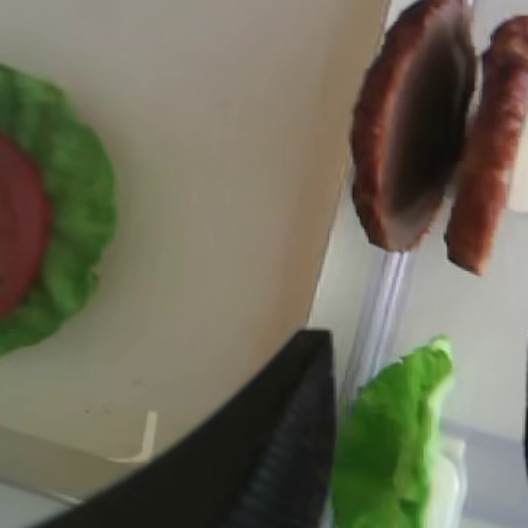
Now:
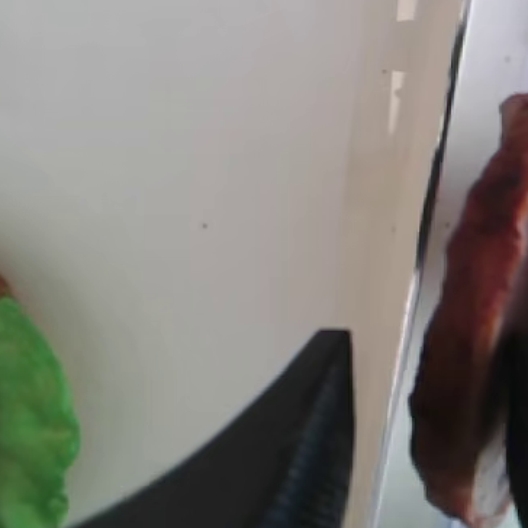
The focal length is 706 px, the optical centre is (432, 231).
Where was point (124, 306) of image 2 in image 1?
[159, 158]
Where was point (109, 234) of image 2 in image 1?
[159, 108]
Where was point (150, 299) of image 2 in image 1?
[178, 155]
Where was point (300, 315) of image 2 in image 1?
[278, 174]
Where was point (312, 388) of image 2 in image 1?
on the gripper
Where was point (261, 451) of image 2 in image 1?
on the gripper
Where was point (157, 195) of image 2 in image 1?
[195, 84]
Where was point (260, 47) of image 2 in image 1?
out of view
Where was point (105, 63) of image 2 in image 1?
out of view
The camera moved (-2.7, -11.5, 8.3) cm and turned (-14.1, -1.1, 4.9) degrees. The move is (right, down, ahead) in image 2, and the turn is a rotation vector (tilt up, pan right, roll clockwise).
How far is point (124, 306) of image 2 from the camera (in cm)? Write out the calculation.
Same point in image 1: (159, 158)
Lens distortion: small
Corrected for the turn = (159, 158) rotated by (14.1, 1.1, -4.9) degrees = (147, 0)
Parallax in y = 0 - 306 = -306 px
Pixels from centre = 0 - 231 = -231 px
Depth = (focal length * move down - pixels from centre * move ahead) / parallax = (706 * (-11.5) - (-231) * 8.3) / (-306) = (-8119 - (-1917.3)) / (-306) = -6201.7 / (-306) = 20.3 cm
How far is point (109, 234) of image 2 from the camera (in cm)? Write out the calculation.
Same point in image 1: (159, 108)
Lens distortion: small
Corrected for the turn = (159, 108) rotated by (14.1, 1.1, -4.9) degrees = (137, -55)
Parallax in y = -55 - 234 = -289 px
Pixels from centre = -55 - 231 = -286 px
Depth = (focal length * move down - pixels from centre * move ahead) / parallax = (706 * (-11.5) - (-286) * 8.3) / (-289) = (-8119 - (-2373.8)) / (-289) = -5745.2 / (-289) = 19.9 cm
